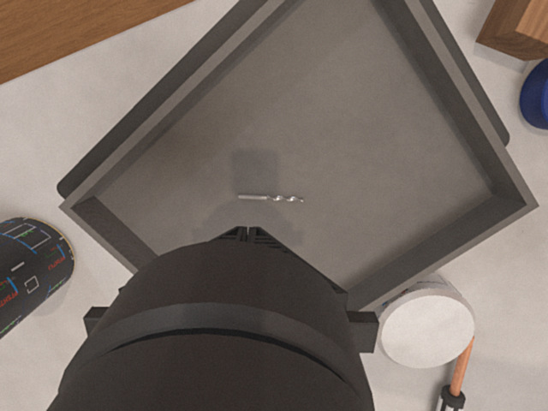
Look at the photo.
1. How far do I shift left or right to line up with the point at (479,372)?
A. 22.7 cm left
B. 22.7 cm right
B
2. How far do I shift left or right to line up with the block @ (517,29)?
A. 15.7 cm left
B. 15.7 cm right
B
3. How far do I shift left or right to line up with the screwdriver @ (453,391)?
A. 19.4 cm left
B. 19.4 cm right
B
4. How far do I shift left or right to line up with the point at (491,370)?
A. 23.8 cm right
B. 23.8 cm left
A
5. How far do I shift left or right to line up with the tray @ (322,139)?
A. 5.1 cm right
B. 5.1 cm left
A
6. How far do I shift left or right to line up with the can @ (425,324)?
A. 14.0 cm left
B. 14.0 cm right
B
